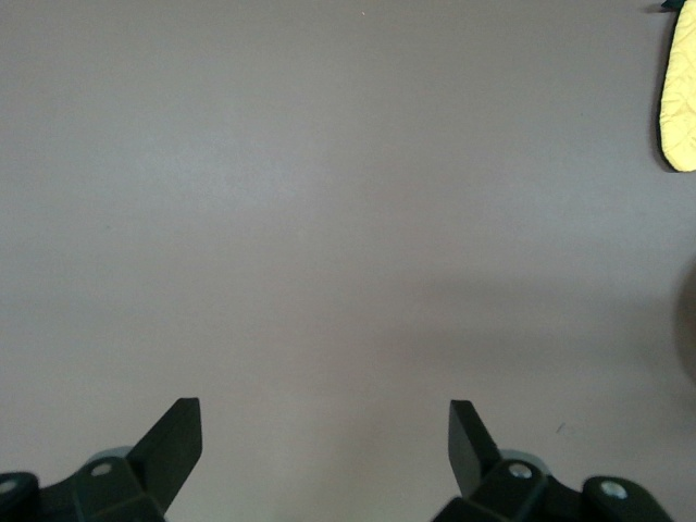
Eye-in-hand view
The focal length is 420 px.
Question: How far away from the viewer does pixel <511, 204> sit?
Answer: 616 mm

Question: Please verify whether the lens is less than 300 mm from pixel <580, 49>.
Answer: No

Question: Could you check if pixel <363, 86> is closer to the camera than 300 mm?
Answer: No

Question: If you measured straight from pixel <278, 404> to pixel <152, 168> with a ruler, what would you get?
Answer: 404 mm

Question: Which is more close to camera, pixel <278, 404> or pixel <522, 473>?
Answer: Pixel <522, 473>

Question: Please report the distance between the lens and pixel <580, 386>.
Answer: 645 mm

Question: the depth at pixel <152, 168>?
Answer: 619 mm

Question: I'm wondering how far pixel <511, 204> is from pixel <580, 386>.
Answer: 301 mm

